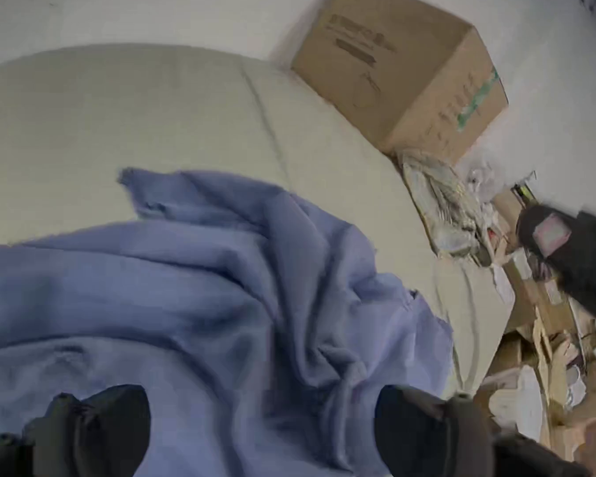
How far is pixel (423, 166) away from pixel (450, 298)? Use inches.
Approx. 15.7 inches
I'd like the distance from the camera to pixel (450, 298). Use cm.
Approx. 40.7 centimetres
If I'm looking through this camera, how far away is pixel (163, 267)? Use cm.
Approx. 16.6 centimetres
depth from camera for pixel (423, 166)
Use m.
Approx. 0.648 metres
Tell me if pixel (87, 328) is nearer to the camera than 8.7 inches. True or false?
True
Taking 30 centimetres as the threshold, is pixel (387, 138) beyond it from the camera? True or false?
True
